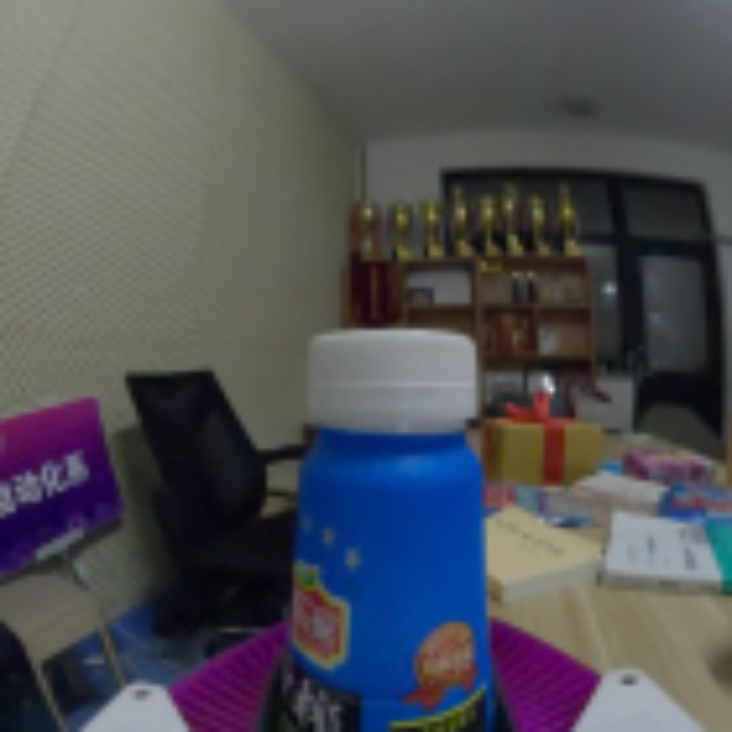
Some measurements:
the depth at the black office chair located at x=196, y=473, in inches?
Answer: 52 inches, roughly.
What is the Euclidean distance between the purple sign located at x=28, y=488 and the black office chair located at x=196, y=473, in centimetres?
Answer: I'd say 55 centimetres.
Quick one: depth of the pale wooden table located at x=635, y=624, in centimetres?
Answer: The pale wooden table located at x=635, y=624 sits about 29 centimetres away.
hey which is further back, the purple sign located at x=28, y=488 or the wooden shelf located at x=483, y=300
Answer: The wooden shelf is the farther one.
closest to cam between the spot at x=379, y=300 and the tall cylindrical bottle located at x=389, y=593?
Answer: The tall cylindrical bottle located at x=389, y=593 is nearer the lens.
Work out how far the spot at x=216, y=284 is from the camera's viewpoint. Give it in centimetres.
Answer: Somewhere near 203 centimetres.
